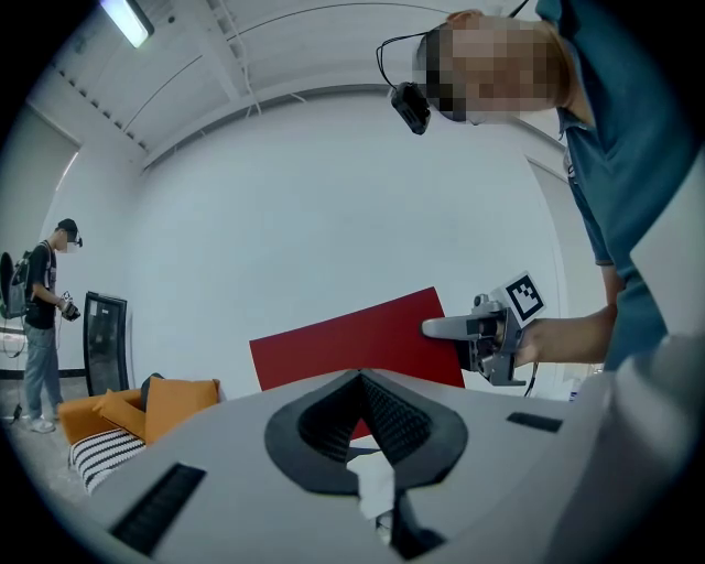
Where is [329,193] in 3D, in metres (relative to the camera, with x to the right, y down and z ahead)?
(-0.103, -0.403, 0.673)

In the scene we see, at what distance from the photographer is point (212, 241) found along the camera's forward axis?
2.303ft

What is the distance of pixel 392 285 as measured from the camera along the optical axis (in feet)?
1.91

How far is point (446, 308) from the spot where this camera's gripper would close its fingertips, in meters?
0.54

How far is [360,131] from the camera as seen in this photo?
0.73m

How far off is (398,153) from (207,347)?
130.2 cm

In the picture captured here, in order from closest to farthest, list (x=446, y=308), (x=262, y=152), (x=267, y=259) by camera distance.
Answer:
(x=446, y=308)
(x=267, y=259)
(x=262, y=152)

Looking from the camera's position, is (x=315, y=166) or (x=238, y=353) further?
(x=315, y=166)

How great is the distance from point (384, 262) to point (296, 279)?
0.34 m

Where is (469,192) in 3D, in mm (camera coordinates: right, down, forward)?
(540, -431, 621)

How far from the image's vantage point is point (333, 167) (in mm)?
697

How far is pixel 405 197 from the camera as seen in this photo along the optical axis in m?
0.64

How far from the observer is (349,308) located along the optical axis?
0.58 metres

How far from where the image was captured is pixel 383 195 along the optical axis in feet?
2.12

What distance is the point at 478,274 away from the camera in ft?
1.83

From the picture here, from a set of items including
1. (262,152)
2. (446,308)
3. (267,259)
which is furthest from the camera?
(262,152)

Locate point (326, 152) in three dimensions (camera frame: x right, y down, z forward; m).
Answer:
(-0.138, -0.684, 0.720)

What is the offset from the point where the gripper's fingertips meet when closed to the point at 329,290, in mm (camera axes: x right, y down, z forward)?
(-94, -33, 493)

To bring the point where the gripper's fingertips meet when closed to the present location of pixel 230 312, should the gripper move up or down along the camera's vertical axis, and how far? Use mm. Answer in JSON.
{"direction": "down", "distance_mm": 66}

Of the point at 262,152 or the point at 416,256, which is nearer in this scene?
the point at 416,256

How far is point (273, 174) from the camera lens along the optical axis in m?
0.73

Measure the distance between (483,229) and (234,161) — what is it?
57.30 inches

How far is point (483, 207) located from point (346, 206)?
62.0cm

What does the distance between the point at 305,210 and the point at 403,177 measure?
46.1 centimetres

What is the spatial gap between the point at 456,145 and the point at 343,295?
102.7 centimetres

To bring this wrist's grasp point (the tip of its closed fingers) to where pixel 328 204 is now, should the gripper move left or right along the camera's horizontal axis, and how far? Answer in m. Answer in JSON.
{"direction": "left", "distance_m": 0.113}

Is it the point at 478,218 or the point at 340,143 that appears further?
the point at 340,143
